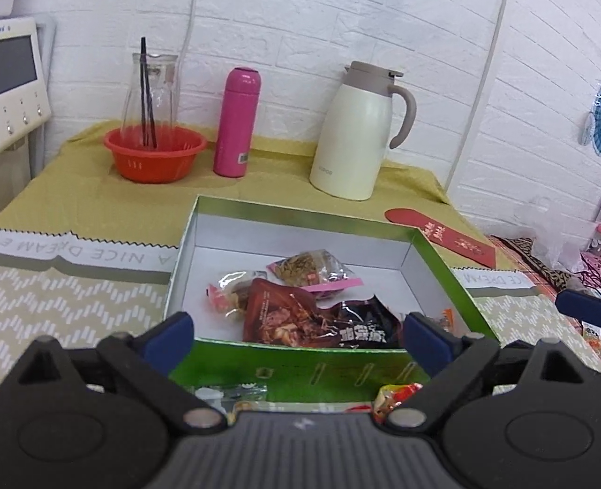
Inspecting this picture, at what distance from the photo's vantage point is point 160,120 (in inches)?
20.38

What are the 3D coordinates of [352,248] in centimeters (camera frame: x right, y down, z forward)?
(6.5, 0.5, 43.3)

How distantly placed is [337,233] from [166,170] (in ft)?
0.96

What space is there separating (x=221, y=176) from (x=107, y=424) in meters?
0.60

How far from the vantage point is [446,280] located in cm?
36.0

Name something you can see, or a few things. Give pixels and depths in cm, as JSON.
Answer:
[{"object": "green box", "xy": [458, 289], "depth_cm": 33.6}, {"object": "counter", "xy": [62, 294], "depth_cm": 28.2}]

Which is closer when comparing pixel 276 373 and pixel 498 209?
pixel 276 373

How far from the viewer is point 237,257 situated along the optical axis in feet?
1.33

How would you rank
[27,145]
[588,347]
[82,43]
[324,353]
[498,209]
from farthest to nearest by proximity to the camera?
[498,209] > [27,145] > [82,43] > [588,347] > [324,353]

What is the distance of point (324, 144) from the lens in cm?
64.1

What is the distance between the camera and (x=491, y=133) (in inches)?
30.39

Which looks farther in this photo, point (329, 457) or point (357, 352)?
point (357, 352)

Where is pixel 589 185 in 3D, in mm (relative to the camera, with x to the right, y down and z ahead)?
(1070, -207, 948)

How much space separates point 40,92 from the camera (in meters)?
0.48

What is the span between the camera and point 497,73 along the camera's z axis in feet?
2.25

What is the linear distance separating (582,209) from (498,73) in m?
0.73

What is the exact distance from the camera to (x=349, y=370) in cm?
23.9

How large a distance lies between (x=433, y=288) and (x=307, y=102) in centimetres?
46.2
